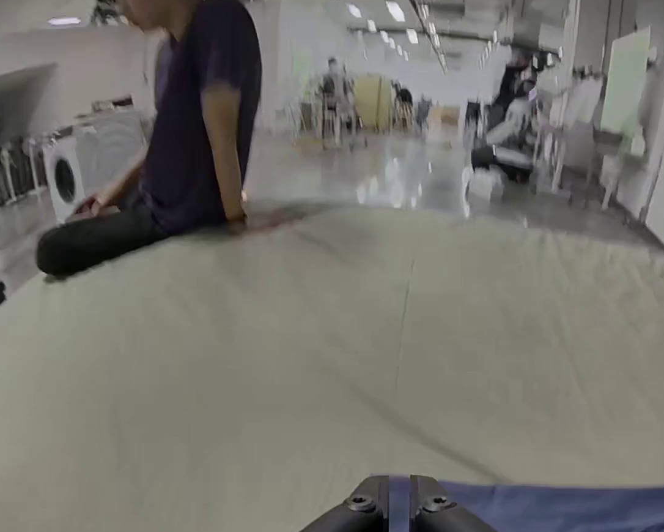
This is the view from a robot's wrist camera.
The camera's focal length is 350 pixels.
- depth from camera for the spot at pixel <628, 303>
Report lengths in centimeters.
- Approx. 45.8 centimeters
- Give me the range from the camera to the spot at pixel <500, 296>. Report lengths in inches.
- Approx. 18.8 inches
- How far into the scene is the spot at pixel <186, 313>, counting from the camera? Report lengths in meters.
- Approx. 0.455 meters
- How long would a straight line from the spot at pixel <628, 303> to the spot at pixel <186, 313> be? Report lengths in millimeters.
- Approx. 718 millimeters
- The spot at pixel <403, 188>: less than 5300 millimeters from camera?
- Yes
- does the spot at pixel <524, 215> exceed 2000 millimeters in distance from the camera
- Yes
